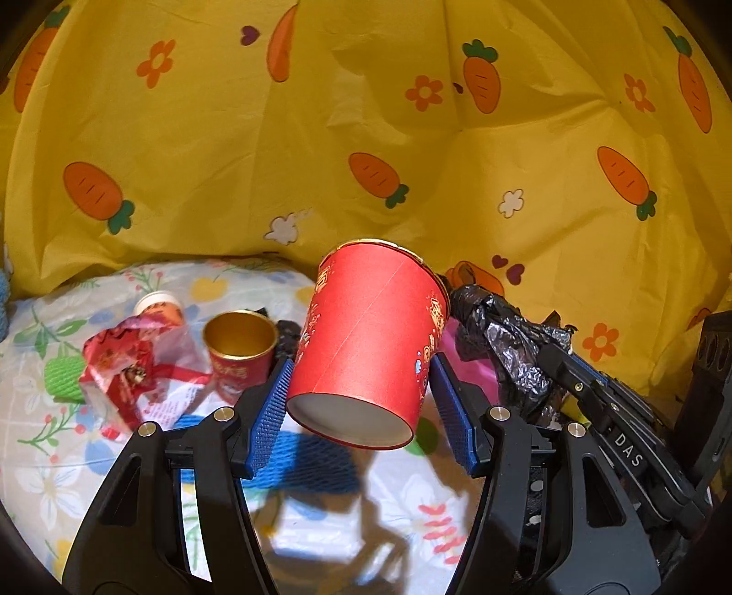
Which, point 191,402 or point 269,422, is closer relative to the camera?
point 269,422

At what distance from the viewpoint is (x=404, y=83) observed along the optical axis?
0.44 meters

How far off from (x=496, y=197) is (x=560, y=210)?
152 mm

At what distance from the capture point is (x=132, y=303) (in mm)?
322

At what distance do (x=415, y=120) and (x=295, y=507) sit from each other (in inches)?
26.42

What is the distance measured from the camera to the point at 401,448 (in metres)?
0.26

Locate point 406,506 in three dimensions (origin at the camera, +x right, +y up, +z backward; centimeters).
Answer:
(4.1, -20.0, -20.0)

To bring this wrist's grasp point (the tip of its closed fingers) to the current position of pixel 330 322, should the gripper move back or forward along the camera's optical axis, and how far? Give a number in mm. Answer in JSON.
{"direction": "back", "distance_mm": 23}

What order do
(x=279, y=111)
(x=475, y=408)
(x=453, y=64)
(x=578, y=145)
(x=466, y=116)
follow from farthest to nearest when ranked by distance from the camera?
(x=466, y=116)
(x=453, y=64)
(x=578, y=145)
(x=279, y=111)
(x=475, y=408)

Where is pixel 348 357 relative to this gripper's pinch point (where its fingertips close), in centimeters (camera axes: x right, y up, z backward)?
(-0.4, 1.2, 3.5)

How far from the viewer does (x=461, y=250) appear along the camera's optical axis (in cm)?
61.8

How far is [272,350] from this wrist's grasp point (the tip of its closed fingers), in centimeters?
13.8

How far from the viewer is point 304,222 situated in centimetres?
48.5

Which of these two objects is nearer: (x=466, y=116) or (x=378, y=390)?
(x=378, y=390)

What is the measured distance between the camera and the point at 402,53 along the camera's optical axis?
39.0 centimetres

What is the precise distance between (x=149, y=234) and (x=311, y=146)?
327mm

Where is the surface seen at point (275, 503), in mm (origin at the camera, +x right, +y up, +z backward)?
(-73, -178, -177)

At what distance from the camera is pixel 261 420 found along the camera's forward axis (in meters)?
0.08

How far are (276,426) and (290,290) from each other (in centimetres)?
38.4

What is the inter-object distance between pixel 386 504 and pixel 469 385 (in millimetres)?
195

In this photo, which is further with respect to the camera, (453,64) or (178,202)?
(453,64)

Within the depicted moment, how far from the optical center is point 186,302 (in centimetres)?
37.1

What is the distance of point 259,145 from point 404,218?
0.42 meters

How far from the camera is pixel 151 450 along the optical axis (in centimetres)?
5.2

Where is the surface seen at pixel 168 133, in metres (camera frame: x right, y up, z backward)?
(-0.281, 0.229, -0.283)

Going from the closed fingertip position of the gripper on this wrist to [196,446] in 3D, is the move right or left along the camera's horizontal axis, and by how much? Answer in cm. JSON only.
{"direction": "left", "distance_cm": 4.5}

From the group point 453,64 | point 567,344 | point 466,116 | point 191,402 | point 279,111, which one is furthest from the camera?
point 466,116
